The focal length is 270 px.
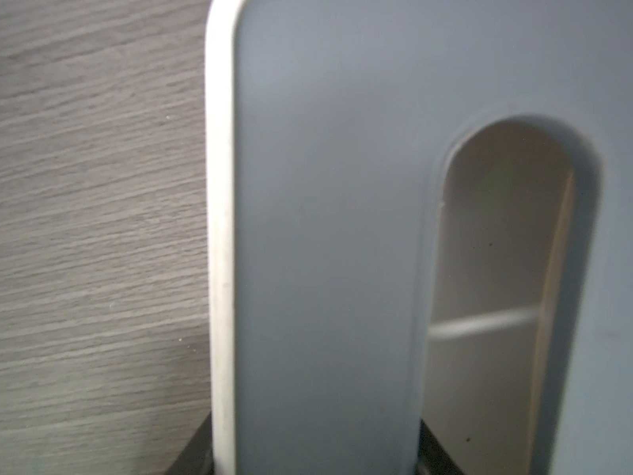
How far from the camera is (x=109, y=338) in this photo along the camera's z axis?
0.409 feet

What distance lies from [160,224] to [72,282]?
0.051 metres

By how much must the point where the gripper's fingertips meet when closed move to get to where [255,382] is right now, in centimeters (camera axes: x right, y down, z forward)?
(-1.3, -2.2, -3.7)

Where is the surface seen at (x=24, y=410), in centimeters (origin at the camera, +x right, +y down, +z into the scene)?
(-14.6, 8.1, 13.2)

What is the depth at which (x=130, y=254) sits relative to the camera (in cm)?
12.0

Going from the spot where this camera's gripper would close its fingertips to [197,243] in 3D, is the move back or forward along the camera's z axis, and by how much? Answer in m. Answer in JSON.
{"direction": "forward", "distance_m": 0.023}

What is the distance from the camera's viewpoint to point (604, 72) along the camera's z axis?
2.03 inches

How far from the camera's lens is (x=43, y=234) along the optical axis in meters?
0.122

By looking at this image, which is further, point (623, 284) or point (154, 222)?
point (154, 222)

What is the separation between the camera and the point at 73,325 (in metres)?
0.126

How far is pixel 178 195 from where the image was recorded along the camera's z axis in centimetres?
11.6

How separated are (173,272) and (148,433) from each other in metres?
0.076

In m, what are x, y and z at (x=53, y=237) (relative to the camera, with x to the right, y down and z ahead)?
(-0.121, 0.000, 0.122)

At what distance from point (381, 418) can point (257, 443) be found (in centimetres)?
2.9

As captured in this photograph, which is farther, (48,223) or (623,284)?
(48,223)

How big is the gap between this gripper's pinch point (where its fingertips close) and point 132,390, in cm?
9.5

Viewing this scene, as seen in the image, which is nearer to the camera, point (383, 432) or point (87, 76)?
point (383, 432)

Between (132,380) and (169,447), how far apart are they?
3.5 cm

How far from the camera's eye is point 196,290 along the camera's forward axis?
0.119 meters

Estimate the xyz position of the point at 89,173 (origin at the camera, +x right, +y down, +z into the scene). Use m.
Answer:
(-0.101, -0.027, 0.118)

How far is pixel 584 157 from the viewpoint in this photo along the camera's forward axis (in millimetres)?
61

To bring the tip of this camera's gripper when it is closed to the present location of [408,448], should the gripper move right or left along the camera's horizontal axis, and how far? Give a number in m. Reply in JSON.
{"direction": "right", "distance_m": 0.020}

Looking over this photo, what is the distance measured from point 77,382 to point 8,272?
0.192 feet

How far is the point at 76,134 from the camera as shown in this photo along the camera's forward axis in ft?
0.383

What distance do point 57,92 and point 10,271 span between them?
8.2 centimetres
